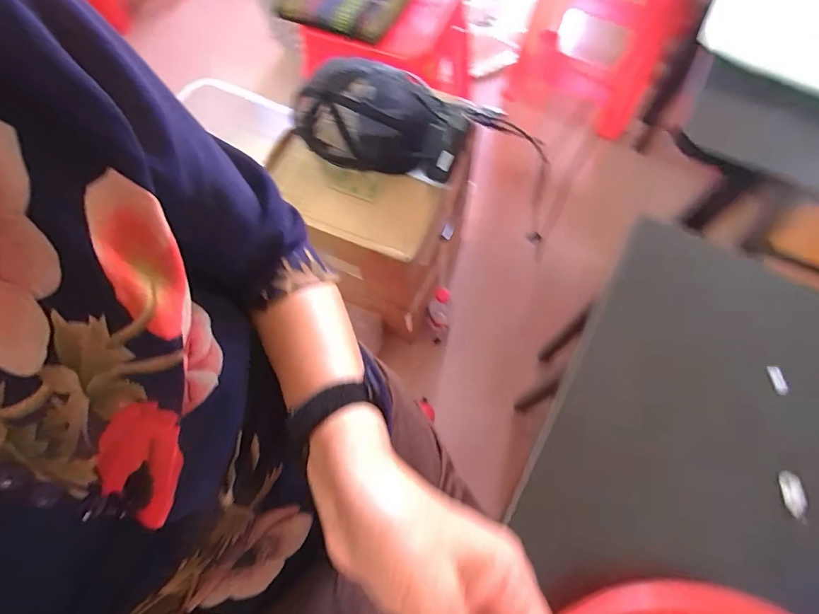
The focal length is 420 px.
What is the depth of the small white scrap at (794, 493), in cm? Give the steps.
Opposite edges: (785, 470), (801, 522)
Real size: about 3.4 cm
Size in the image = sqrt((801 - 785)^2 + (522 - 470)^2) = 54 px
Distance from the camera = focal length * real size / size in the image = 420 * 3.4 / 54 = 26.4 cm
